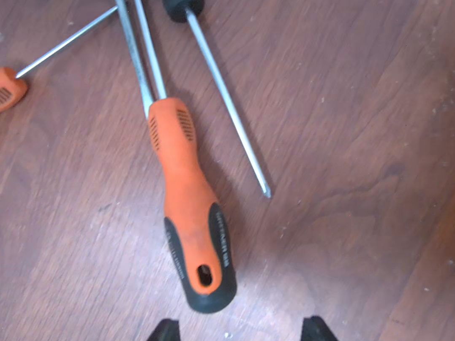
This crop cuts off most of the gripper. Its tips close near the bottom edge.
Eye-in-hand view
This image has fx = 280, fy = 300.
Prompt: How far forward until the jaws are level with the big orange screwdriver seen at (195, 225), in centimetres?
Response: 4.6 centimetres

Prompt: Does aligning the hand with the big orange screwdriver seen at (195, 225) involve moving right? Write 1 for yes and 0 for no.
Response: 0

